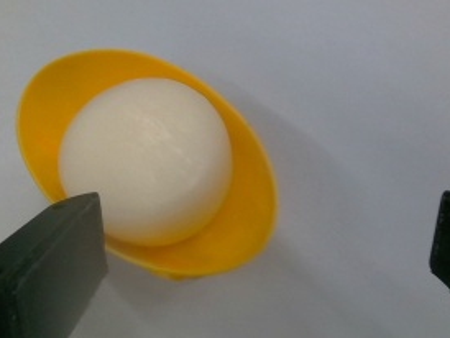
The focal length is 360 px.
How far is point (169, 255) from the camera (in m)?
0.142
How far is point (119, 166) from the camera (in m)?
0.131
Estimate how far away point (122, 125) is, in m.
0.134
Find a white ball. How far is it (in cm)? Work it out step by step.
Pixel: (146, 155)
Opposite edges: (91, 100), (209, 219)
Size in pixels = √((209 − 91)² + (219 − 100)²) = 168 px
Physical size ≈ 6.7 cm
Depth = focal length × physical size / size in pixels = 360 × 6.7 / 168 = 14.4 cm
